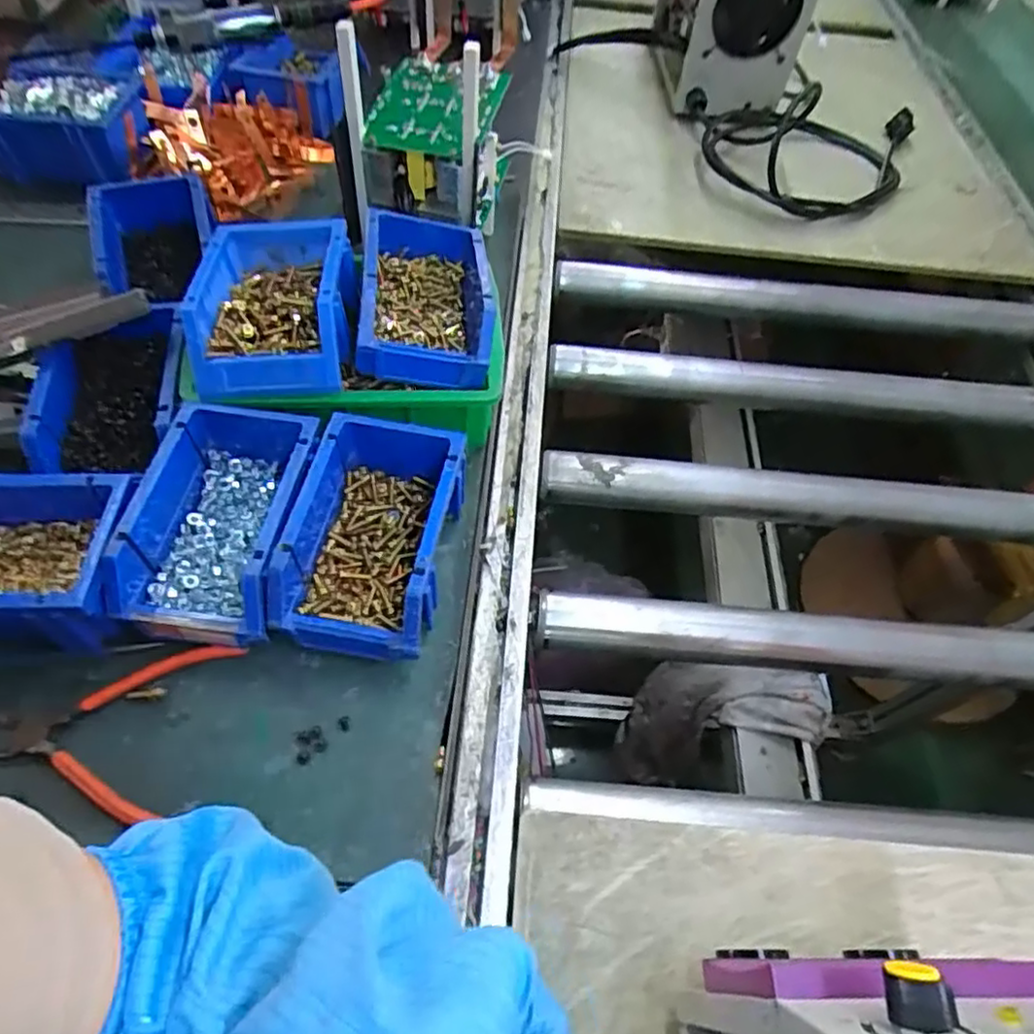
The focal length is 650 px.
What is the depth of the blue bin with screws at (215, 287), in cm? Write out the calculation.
Endpoints: (268, 222), (268, 396)
Physical size ≈ 13.4 cm
Size in the image = 396 - 222 = 174 px
Distance = focal length * physical size / size in the image = 650 * 13.4 / 174 = 50.1 cm
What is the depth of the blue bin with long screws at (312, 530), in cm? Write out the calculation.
Endpoints: (393, 421), (333, 652)
Physical size ≈ 16.9 cm
Size in the image = sqrt((393 - 333)^2 + (652 - 421)^2) = 239 px
Distance = focal length * physical size / size in the image = 650 * 16.9 / 239 = 46.0 cm
